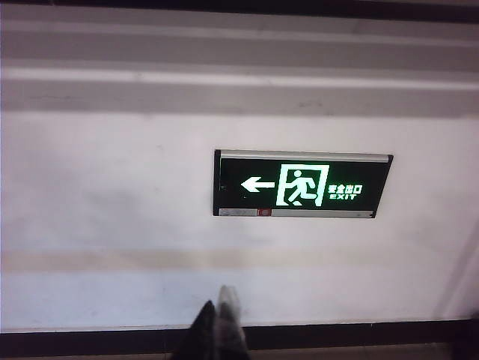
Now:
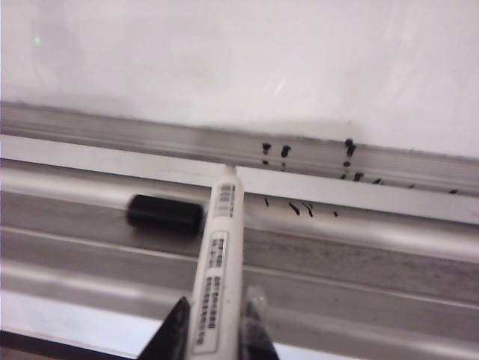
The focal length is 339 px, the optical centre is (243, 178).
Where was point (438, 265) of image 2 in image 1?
out of view
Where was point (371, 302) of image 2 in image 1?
out of view
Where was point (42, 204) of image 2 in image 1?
out of view
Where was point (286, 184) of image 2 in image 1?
out of view
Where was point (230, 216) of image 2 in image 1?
out of view
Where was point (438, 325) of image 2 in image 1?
out of view
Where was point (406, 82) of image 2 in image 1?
out of view
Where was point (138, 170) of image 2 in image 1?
out of view
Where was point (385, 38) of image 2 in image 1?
out of view
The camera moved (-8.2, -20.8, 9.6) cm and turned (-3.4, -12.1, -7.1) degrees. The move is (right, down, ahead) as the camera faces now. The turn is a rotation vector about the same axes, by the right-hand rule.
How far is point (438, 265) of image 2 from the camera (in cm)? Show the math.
Same point in image 1: out of view, so can't triangulate
Depth ≈ 15.3 cm
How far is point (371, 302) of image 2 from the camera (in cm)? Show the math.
Same point in image 1: out of view, so can't triangulate
Depth ≈ 13.6 cm
